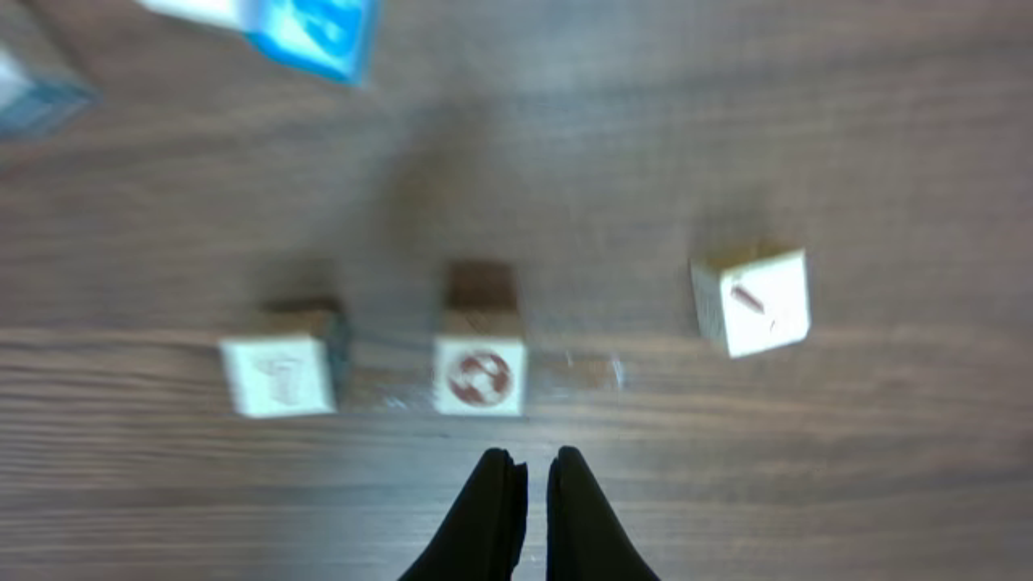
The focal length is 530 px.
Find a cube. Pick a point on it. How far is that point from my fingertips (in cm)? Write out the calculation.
Where the fingertips would meet: pixel (512, 477), depth ≈ 9.5 cm
Cube: pixel (751, 280), depth ≈ 18.3 cm
Forward = object depth − fingertip depth = 18.3 − 9.5 = 8.8 cm
Right of the fingertips ≈ 8.2 cm
Down from the fingertips ≈ -3.8 cm
Distance = √(forward² + right² + down²) = √(8.8² + 8.2² + (-3.8)²) = 12.6 cm
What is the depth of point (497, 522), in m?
0.070
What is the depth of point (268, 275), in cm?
19.8
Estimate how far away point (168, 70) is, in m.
0.175
